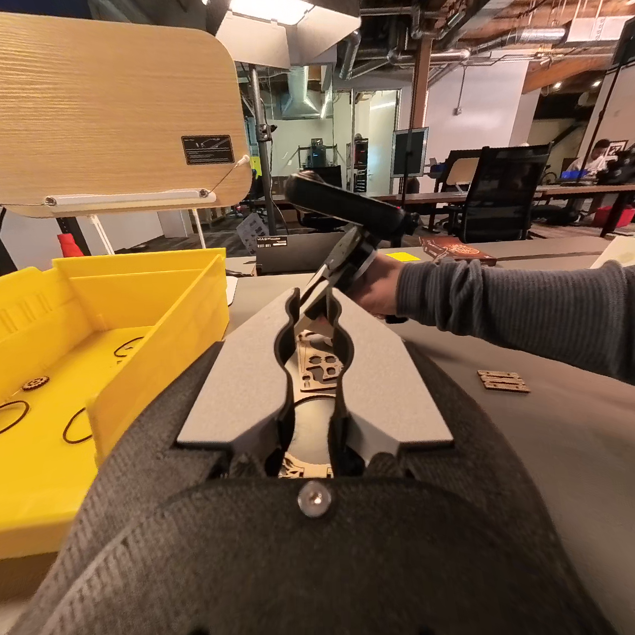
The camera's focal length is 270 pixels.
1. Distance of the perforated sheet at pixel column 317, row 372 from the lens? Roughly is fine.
The depth is 28 centimeters.
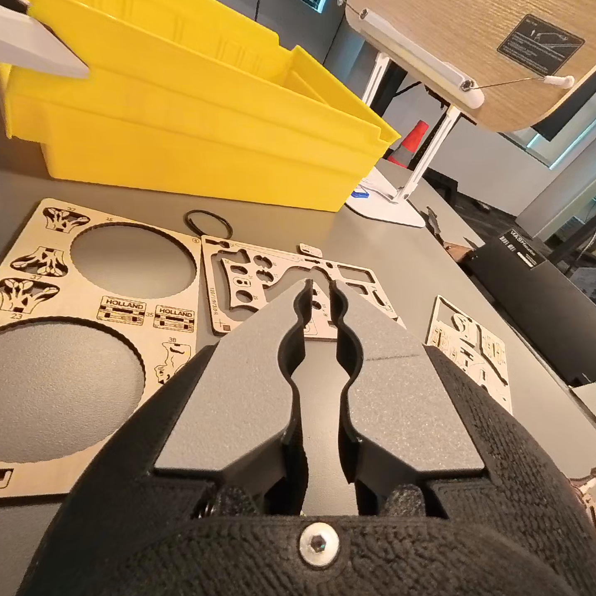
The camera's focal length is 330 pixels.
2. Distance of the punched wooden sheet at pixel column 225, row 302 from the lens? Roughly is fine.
The depth is 22 centimeters.
